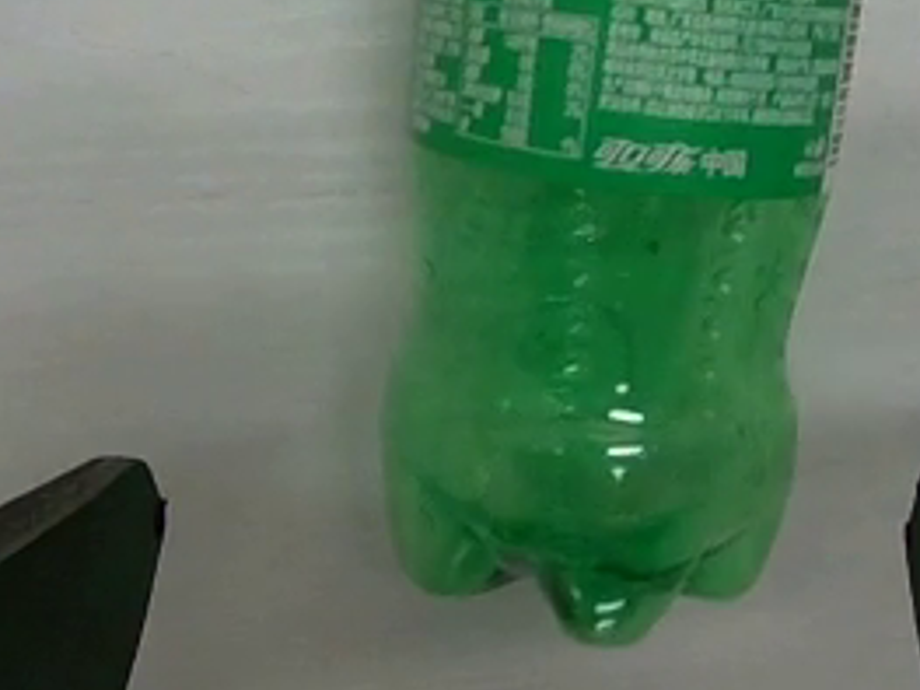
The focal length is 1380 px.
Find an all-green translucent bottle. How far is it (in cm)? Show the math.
Location: (620, 190)
Edge pixels: (415, 40), (846, 81)
Span in pixels = √((846 - 415)² + (81 - 40)²) = 433 px
Actual span ≈ 5.7 cm
Distance from the camera = focal length × actual span / span in pixels = 1380 × 5.7 / 433 = 18.2 cm
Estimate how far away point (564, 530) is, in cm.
19.1
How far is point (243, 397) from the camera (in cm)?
22.9
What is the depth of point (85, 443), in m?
0.227
